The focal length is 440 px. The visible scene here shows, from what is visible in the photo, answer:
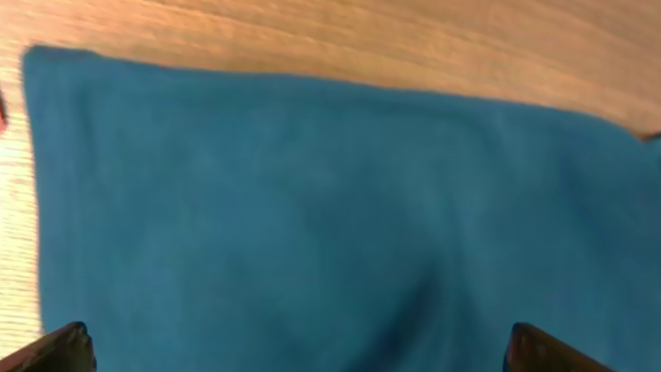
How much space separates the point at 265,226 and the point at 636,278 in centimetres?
31.2

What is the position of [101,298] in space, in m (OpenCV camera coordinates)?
(-0.117, 0.058, 0.215)

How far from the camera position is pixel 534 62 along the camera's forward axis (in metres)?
0.325

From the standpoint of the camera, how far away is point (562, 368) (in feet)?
0.254

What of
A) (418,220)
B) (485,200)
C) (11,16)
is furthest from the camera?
(485,200)

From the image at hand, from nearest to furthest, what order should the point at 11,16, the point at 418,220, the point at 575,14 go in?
the point at 11,16
the point at 418,220
the point at 575,14

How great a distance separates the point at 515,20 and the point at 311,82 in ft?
0.541

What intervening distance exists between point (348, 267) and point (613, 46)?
28.0 centimetres

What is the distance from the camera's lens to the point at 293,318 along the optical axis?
0.835 feet

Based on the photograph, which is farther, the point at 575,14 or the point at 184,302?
the point at 575,14

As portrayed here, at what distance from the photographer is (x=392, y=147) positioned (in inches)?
11.03

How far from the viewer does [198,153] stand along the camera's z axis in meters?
0.234

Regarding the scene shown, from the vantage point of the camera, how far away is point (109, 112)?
0.216 metres

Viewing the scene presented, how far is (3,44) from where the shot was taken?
0.651ft

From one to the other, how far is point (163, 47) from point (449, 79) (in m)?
0.182

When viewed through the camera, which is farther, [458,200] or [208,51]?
[458,200]

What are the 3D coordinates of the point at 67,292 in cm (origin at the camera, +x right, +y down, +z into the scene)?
(-13.1, 5.3, 20.9)

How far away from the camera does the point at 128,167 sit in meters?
0.220

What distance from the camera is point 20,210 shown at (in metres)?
0.201

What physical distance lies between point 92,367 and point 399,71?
241 mm

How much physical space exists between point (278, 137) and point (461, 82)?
135 millimetres

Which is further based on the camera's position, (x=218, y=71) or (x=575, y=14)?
(x=575, y=14)

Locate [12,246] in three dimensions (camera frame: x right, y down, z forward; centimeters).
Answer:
(-15.4, 2.9, 20.0)
